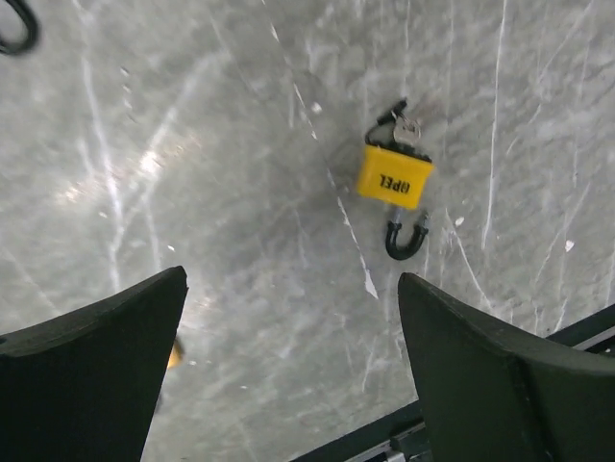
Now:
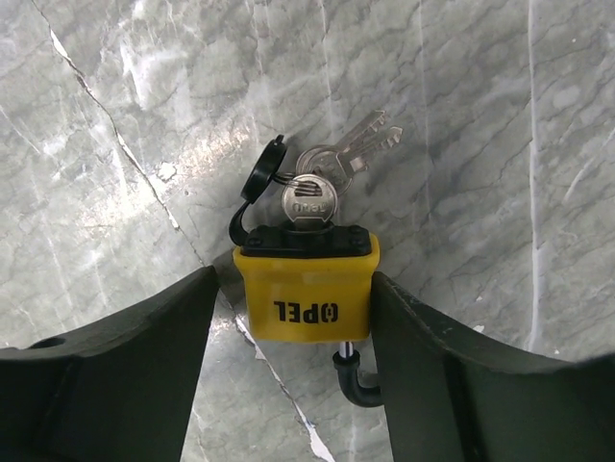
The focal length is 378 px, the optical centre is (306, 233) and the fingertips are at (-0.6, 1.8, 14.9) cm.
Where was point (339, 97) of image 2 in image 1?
[408, 84]
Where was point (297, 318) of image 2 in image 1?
[389, 186]
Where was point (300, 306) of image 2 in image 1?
[392, 180]
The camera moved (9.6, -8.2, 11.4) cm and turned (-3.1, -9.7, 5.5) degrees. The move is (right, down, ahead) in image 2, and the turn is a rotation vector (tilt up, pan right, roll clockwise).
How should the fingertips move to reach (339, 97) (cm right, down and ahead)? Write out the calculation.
In image 1: (408, 84)
Lens distortion: small
With the camera's turn undone = (408, 84) rotated by (3.1, 9.7, -5.5) degrees = (467, 37)
Shift in x = 467 - 339 = 128 px
Pixels from centre = 467 - 306 = 161 px
Depth = (focal length · move right - pixels from centre · move ahead) / shift = (378 · 9.6 - 161 · 11.4) / 128 = (3628.8 - 1835.4) / 128 = 1793.4 / 128 = 14.0 cm
Right of the camera = (x - centre x) · depth / focal length = (339 - 306) · 14.0 / 378 = 1.2 cm
Down from the camera = (y - centre y) · depth / focal length = (97 - 233) · 14.0 / 378 = -5.0 cm
Offset = (right, down, depth) - fingertips = (1.2, -5.0, 14.0) - (-0.6, 1.8, 14.9) = (1.8, -6.8, -0.9) cm
Between the fingers? no
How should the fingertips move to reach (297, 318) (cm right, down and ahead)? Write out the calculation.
In image 1: (389, 186)
Lens distortion: small
With the camera's turn undone = (389, 186) rotated by (3.1, 9.7, -5.5) degrees = (454, 151)
Shift in y = 151 - 318 = -167 px
Pixels from centre = 151 - 233 = -82 px
Depth = (focal length · move down - pixels from centre · move ahead) / shift = (378 · (-8.2) - (-82) · 11.4) / (-167) = (-3099.6 - (-934.8)) / (-167) = -2164.8 / (-167) = 13.0 cm
Right of the camera = (x - centre x) · depth / focal length = (297 - 306) · 13.0 / 378 = -0.3 cm
Down from the camera = (y - centre y) · depth / focal length = (318 - 233) · 13.0 / 378 = 2.9 cm
Offset = (right, down, depth) - fingertips = (-0.3, 2.9, 13.0) - (-0.6, 1.8, 14.9) = (0.3, 1.1, -1.9) cm
Between the fingers? yes
